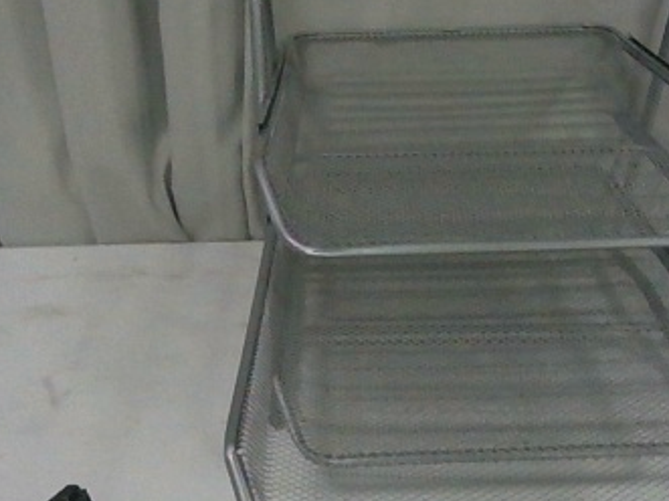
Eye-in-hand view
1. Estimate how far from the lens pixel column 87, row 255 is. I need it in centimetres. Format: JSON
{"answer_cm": 75.0}
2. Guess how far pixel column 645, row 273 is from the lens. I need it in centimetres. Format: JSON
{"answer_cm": 60.6}
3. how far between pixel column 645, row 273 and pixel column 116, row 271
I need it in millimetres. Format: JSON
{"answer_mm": 445}
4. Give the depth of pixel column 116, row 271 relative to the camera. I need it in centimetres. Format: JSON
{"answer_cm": 72.2}
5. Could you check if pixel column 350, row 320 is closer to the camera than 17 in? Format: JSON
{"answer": false}
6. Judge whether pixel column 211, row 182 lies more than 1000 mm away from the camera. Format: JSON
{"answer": false}
